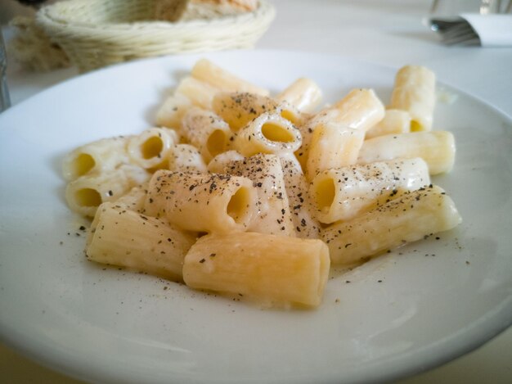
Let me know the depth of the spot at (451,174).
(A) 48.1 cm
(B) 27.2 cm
B
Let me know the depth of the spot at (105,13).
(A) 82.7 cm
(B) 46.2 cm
B
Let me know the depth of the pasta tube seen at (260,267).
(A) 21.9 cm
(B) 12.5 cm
A
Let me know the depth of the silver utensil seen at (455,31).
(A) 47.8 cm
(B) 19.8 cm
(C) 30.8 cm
A
